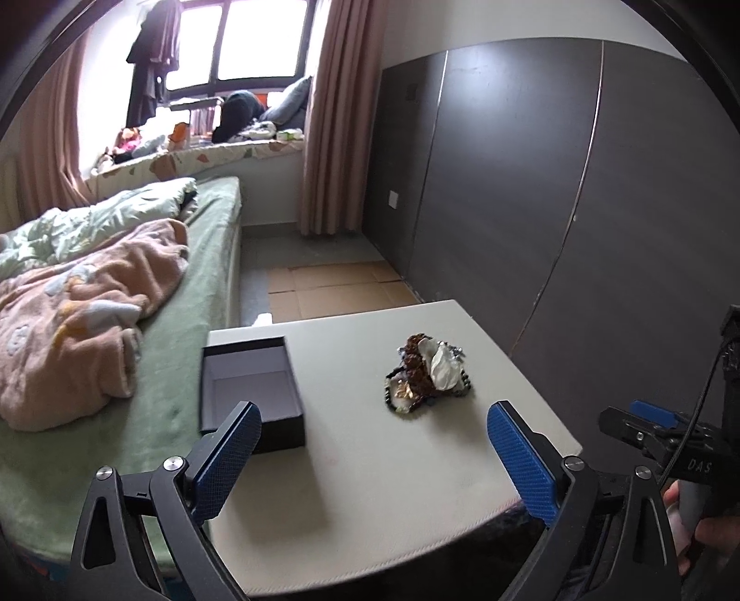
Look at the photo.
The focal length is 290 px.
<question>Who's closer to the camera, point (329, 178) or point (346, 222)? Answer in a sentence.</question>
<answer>Between point (346, 222) and point (329, 178), the nearer to the camera turns out to be point (329, 178).</answer>
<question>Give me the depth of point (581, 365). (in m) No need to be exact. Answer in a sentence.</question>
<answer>The camera is separated from point (581, 365) by 0.6 m.</answer>
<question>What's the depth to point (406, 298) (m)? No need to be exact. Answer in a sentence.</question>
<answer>In camera coordinates, point (406, 298) has a depth of 1.3 m.</answer>
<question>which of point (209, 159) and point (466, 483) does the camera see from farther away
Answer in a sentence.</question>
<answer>Of point (209, 159) and point (466, 483), the one sitting further away is point (209, 159).</answer>
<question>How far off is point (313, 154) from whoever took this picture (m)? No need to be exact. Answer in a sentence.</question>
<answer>The depth of point (313, 154) is 1.4 m.</answer>
